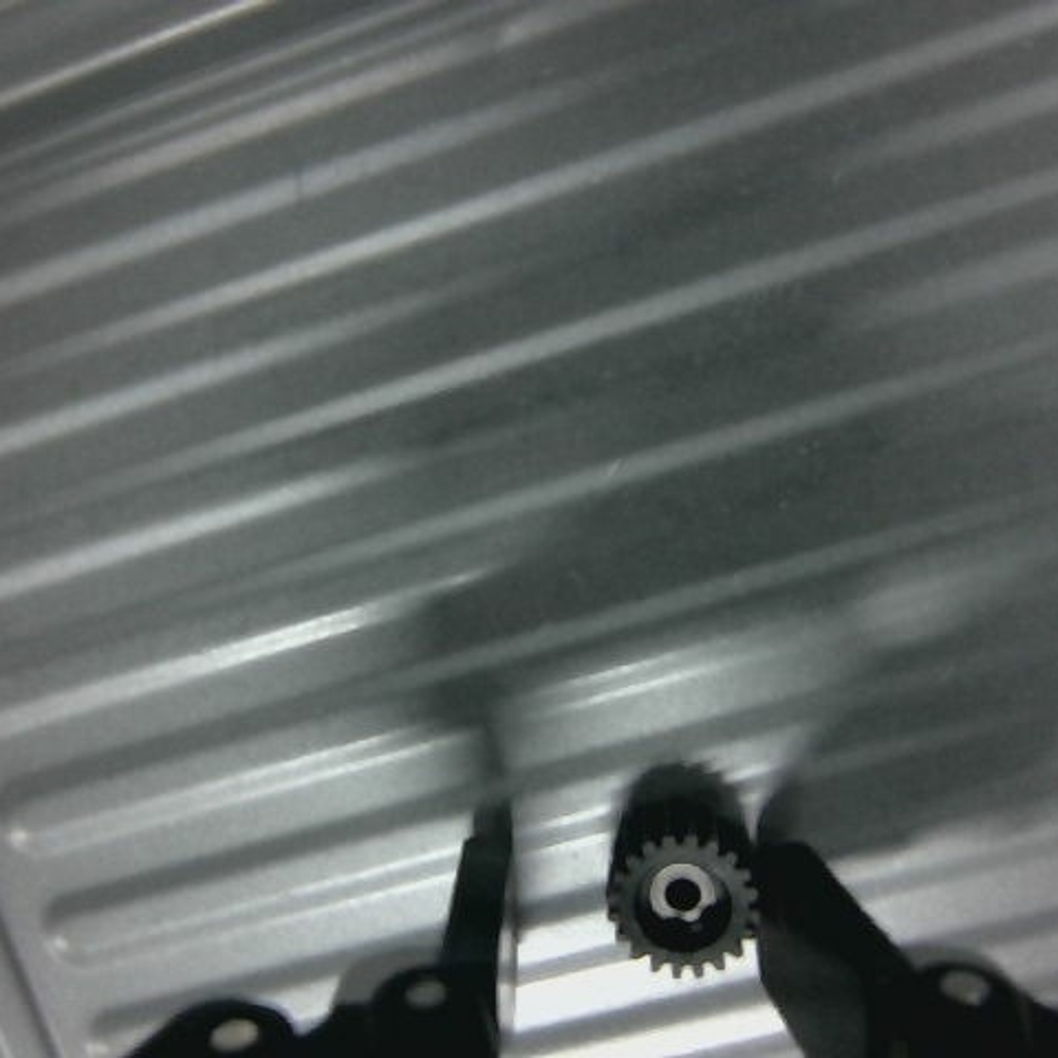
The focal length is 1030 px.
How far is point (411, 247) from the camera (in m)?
0.142
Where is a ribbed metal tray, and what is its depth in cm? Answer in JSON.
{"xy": [613, 386], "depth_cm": 14.2}
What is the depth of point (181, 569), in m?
0.151
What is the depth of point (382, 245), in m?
0.142
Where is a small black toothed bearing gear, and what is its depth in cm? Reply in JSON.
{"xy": [682, 902], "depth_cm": 14.8}
